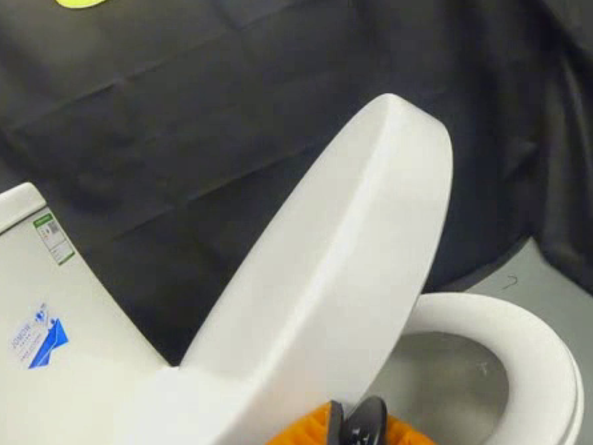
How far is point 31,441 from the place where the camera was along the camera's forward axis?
246 millimetres

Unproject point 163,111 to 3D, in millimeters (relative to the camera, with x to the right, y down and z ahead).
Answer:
(-320, -297, 967)

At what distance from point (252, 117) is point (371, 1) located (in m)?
0.449

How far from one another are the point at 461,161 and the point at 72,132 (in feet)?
3.220

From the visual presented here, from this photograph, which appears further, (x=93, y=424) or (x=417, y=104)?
(x=417, y=104)

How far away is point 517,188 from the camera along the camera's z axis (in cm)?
109.3

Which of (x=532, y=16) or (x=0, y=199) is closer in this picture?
(x=0, y=199)

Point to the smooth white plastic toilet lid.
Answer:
(333, 249)

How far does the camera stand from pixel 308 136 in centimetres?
100.0

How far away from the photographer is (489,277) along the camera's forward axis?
1013 mm

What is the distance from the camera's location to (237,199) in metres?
1.017

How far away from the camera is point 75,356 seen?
1.135 feet

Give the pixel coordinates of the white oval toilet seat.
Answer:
(548, 389)

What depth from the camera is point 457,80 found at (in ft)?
3.298

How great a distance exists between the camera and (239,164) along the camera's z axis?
1.002 meters

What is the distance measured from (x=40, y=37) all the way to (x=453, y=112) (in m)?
1.109

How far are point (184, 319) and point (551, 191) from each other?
3.372ft

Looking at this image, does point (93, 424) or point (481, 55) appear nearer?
point (93, 424)

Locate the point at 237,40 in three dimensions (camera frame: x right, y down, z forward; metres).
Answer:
(-0.152, -0.490, 0.948)
